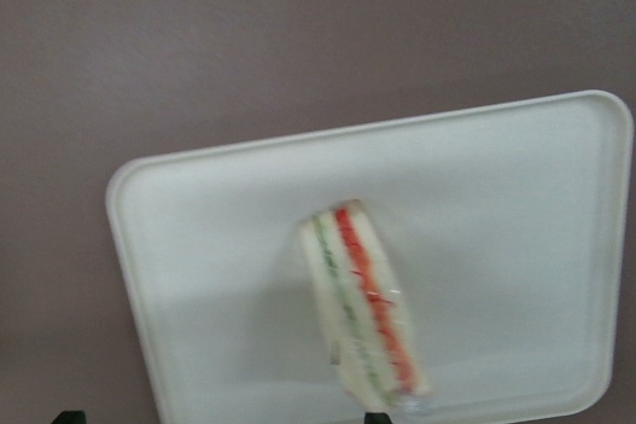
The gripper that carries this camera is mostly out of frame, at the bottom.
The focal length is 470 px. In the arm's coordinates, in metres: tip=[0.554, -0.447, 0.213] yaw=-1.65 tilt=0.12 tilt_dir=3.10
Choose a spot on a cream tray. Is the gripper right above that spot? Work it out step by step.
Cream tray: pixel (226, 248)
Where the gripper would land: (245, 259)
Gap right in the image ≈ -0.014 m
Gap up in the image ≈ 0.009 m
Image right, in the arm's axes = (cos(yaw), sin(yaw)) = (cos(-1.65), sin(-1.65)) = (-0.079, -0.997)
Image up, in the arm's axes = (-sin(yaw), cos(yaw)) = (0.997, -0.079)
Move = gap right × image right + gap up × image up = -0.014 × (-0.079, -0.997) + 0.009 × (0.997, -0.079) = (0.010, 0.013) m
Goal = tip + move = (0.554, -0.447) + (0.010, 0.013) = (0.564, -0.434) m
Length of the move = √(0.010² + 0.013²) = 0.016 m
Lined up (within 0.02 m)? 0.016 < 0.02, so yes
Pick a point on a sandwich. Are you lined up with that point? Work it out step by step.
Sandwich: pixel (363, 309)
Where the gripper would land: (245, 259)
Gap right in the image ≈ 0.081 m
Gap up in the image ≈ -0.019 m
Image right, in the arm's axes = (cos(yaw), sin(yaw)) = (cos(-1.65), sin(-1.65)) = (-0.079, -0.997)
Image up, in the arm's axes = (-sin(yaw), cos(yaw)) = (0.997, -0.079)
Move = gap right × image right + gap up × image up = 0.081 × (-0.079, -0.997) + (-0.019) × (0.997, -0.079) = (-0.025, -0.079) m
Goal = tip + move = (0.554, -0.447) + (-0.025, -0.079) = (0.529, -0.526) m
Length of the move = √((-0.025)² + (-0.079)²) = 0.083 m
Lined up (within 0.02 m)? 0.083 ≥ 0.02, so no
